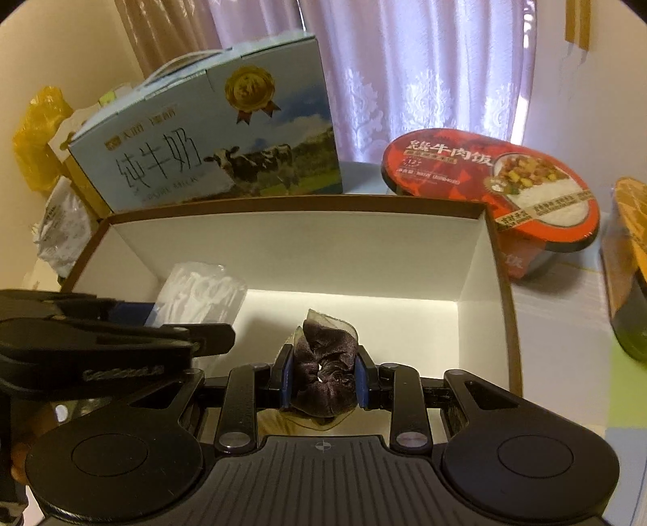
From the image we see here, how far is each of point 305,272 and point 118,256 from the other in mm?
199

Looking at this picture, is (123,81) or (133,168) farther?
(123,81)

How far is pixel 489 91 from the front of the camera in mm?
776

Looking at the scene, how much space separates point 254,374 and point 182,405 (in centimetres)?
2.8

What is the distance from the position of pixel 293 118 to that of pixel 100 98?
3.961ft

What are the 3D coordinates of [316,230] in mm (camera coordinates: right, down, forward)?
(-4, -34, 210)

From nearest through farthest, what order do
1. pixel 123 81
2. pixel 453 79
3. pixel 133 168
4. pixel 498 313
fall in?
pixel 498 313
pixel 133 168
pixel 453 79
pixel 123 81

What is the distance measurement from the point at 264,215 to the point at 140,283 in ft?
0.635

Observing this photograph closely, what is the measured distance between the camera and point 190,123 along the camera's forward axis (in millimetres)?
238

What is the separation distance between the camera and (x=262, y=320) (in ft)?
0.904

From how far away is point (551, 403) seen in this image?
0.178 meters

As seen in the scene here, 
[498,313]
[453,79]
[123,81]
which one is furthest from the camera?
[123,81]

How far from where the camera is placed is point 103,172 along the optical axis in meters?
0.241

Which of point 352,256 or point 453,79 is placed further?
point 453,79

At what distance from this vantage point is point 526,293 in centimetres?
23.9

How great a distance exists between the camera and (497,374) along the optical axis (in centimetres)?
12.6

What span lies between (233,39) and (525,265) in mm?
1325

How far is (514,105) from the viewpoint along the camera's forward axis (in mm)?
778

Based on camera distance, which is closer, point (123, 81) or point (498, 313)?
point (498, 313)

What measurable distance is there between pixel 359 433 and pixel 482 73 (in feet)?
3.598

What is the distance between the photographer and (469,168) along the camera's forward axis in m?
0.219

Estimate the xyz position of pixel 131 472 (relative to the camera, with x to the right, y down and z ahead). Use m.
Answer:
(-0.036, 0.037, 0.040)

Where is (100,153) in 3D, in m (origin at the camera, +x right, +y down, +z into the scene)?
(-0.224, -0.127, 0.223)
